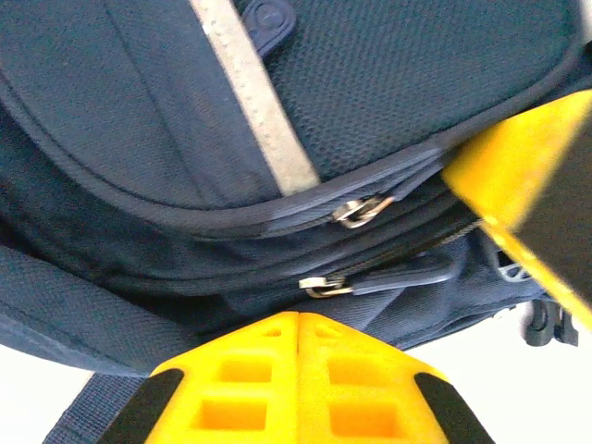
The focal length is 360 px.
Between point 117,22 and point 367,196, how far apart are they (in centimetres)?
7.9

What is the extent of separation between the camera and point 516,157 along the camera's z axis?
8.6 cm

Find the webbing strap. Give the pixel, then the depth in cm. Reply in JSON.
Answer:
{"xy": [88, 412], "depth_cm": 14.1}

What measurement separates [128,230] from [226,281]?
1.20 inches

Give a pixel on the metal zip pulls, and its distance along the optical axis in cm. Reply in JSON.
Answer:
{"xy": [359, 211], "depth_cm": 9.8}

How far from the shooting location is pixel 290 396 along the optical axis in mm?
57

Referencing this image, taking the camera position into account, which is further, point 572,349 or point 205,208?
point 572,349

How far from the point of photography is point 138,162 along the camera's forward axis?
0.295 ft

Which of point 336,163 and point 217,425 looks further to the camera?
point 336,163

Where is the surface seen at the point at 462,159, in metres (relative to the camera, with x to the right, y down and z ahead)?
(0.047, -0.017, 0.101)

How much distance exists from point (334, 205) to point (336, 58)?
4.0cm

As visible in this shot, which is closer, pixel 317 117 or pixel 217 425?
pixel 217 425

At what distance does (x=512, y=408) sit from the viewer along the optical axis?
186mm

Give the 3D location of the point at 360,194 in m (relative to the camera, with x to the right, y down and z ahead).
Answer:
(0.017, -0.007, 0.092)

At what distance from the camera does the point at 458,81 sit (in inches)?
3.89

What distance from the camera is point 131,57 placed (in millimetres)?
93

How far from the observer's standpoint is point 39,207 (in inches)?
3.80

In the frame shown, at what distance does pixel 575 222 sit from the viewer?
74 mm
